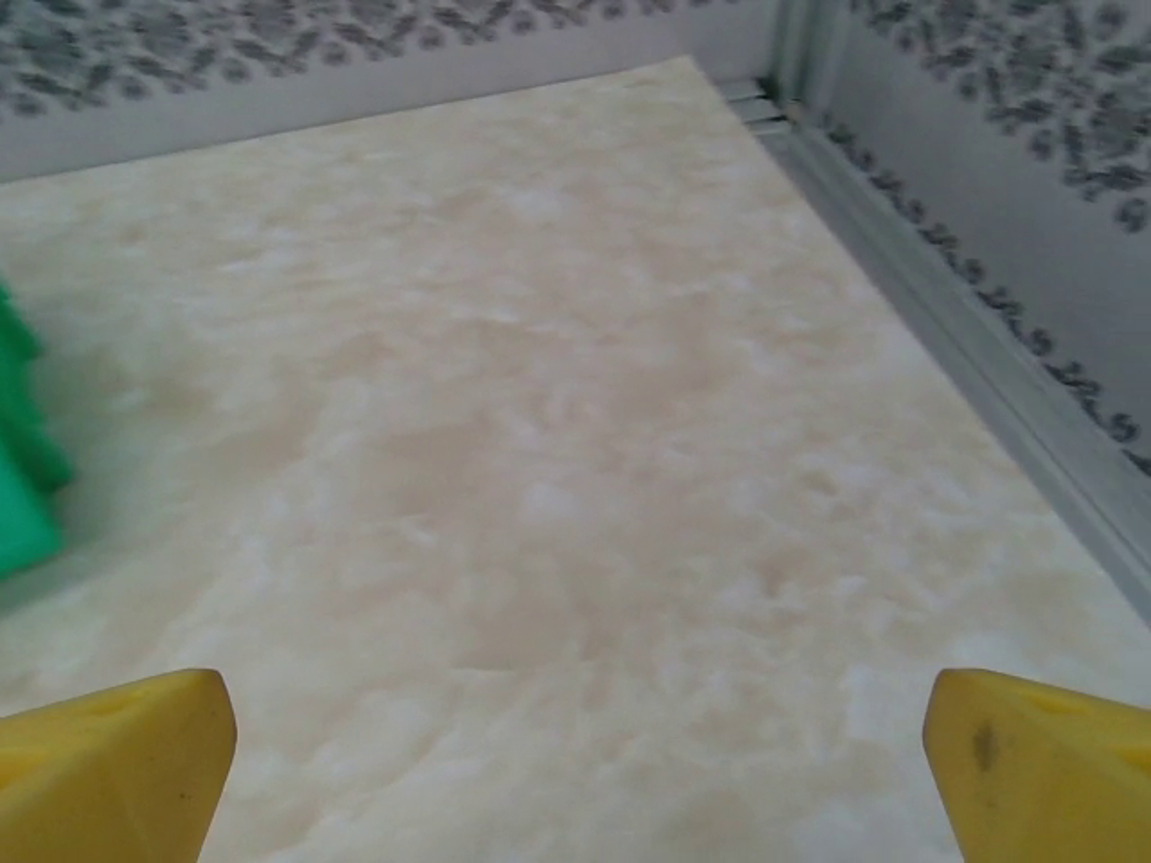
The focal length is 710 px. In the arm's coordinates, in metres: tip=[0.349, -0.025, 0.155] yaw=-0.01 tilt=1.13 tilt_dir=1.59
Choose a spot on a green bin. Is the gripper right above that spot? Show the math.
Green bin: at (20, 484)
Spot straight below the gripper: below the image
Error right in the image ≈ -0.198 m
Error up in the image ≈ 0.109 m
Image right, in the arm's axes = (cos(yaw), sin(yaw)) = (cos(-0.01), sin(-0.01)) = (1.000, -0.010)
Image up, in the arm's axes = (-sin(yaw), cos(yaw)) = (0.010, 1.000)
Move = error right × image right + error up × image up = -0.198 × (1.000, -0.010) + 0.109 × (0.010, 1.000) = (-0.197, 0.111) m
Goal = tip + move = (0.349, -0.025) + (-0.197, 0.111) = (0.152, 0.086) m
Length of the move = √((-0.197)² + 0.111²) = 0.226 m
Lined up (within 0.02 m)? 0.226 ≥ 0.02, so no
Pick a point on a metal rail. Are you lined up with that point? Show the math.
Metal rail: at (972, 344)
Spot straight below the gripper: below the image
Error right in the image ≈ 0.185 m
Error up in the image ≈ 0.221 m
Image right, in the arm's axes = (cos(yaw), sin(yaw)) = (cos(-0.01), sin(-0.01)) = (1.000, -0.010)
Image up, in the arm's axes = (-sin(yaw), cos(yaw)) = (0.010, 1.000)
Move = error right × image right + error up × image up = 0.185 × (1.000, -0.010) + 0.221 × (0.010, 1.000) = (0.187, 0.219) m
Goal = tip + move = (0.349, -0.025) + (0.187, 0.219) = (0.536, 0.194) m
Length of the move = √(0.187² + 0.219²) = 0.288 m
Lined up (within 0.02 m)? 0.288 ≥ 0.02, so no
